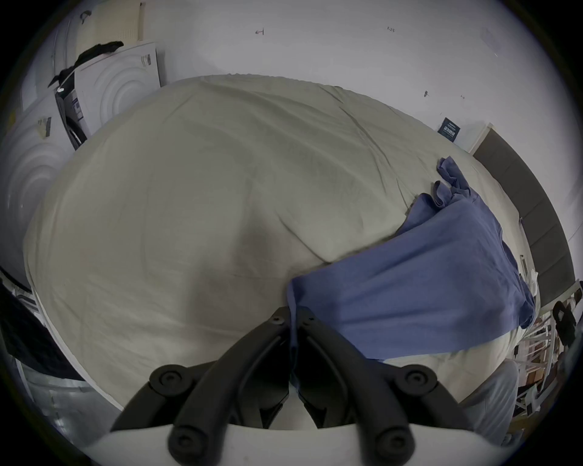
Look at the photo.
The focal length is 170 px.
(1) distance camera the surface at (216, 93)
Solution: It's 34.5 centimetres away.
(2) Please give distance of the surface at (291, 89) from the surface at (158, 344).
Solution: ~66.1 centimetres
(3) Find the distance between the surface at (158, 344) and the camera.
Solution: I'd say 9.0 centimetres.
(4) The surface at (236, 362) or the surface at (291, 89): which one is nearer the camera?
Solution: The surface at (236, 362), by the look of it.
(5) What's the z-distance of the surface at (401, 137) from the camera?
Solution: Around 34.9 centimetres.
